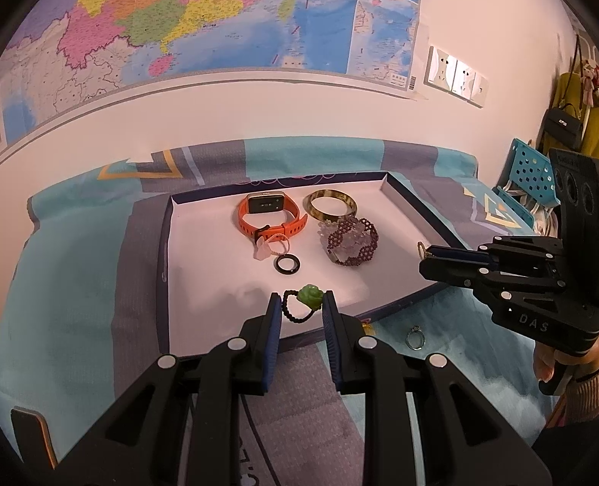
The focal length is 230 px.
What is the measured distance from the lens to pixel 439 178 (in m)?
0.408

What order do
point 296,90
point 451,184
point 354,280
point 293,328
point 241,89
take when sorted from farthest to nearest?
point 451,184, point 296,90, point 241,89, point 354,280, point 293,328

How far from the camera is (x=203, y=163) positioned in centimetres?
30.9

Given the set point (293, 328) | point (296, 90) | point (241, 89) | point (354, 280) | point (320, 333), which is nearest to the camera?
point (320, 333)

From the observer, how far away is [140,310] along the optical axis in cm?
16.1

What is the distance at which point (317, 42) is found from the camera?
247 millimetres

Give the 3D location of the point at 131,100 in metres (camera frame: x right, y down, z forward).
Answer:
(-0.235, -0.198, 0.217)

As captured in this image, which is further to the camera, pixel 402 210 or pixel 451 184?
pixel 451 184

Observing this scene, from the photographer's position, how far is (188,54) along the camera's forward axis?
0.679 feet

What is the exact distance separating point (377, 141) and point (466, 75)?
0.307 metres

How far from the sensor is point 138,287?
17.6cm

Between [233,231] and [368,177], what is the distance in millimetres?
200

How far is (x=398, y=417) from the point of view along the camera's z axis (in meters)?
0.045

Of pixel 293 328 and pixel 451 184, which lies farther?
pixel 451 184

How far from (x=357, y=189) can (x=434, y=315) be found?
20.0 centimetres

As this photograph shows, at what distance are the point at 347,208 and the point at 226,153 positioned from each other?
0.624ft

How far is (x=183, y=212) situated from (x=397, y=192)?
28.2 cm

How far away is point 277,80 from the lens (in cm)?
27.7

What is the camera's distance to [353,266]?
22.2 cm

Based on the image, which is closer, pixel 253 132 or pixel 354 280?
pixel 354 280

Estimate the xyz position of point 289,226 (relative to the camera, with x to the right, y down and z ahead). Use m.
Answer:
(-0.010, -0.017, 0.227)

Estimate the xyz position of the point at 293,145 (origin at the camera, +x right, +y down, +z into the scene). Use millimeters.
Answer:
(-9, -151, 343)

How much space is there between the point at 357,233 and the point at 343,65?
273 mm
